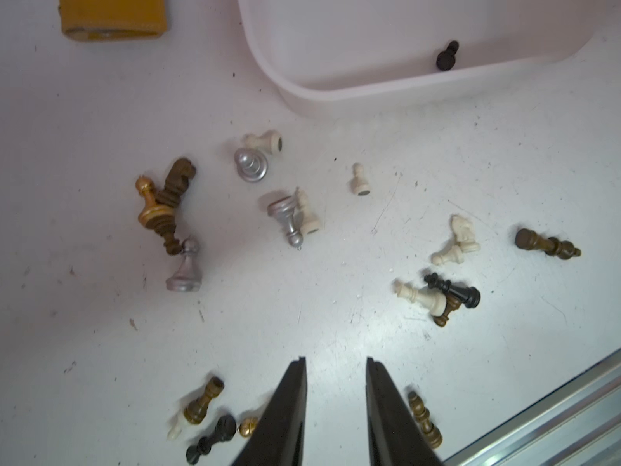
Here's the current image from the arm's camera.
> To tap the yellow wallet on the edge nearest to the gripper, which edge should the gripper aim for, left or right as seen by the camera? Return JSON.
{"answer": "right"}
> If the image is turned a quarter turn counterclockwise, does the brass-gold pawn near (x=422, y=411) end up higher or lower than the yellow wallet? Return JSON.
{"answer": "higher"}
